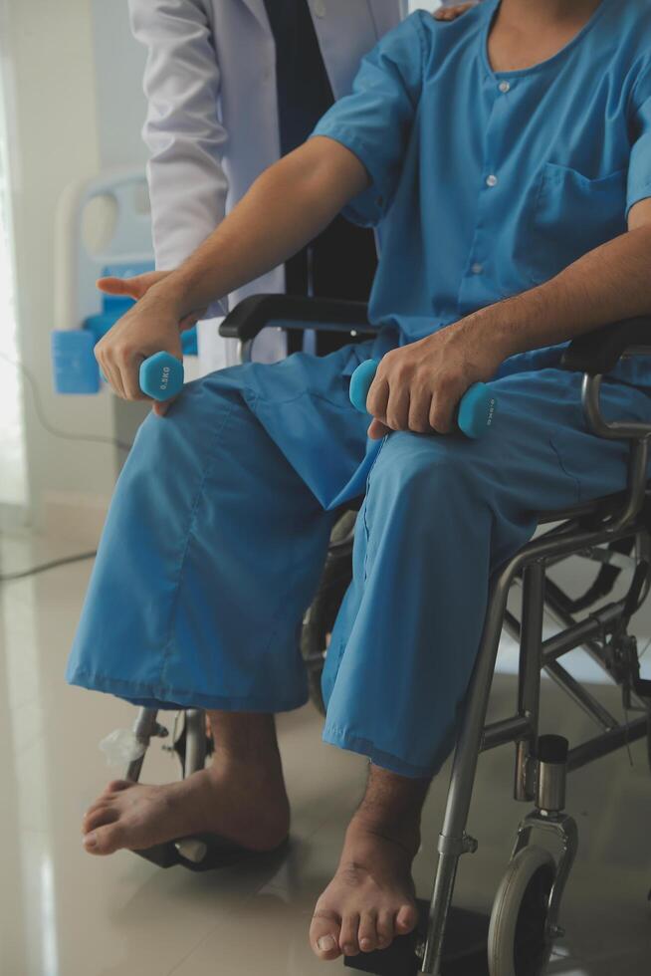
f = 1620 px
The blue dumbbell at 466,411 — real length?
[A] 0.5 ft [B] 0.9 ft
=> [A]
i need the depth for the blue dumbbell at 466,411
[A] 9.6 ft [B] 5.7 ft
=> [B]
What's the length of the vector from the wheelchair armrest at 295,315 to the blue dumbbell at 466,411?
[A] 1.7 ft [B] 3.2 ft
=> [A]
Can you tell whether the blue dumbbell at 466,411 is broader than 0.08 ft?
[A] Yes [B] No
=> [A]
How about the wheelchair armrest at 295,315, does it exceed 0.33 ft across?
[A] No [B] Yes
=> [A]
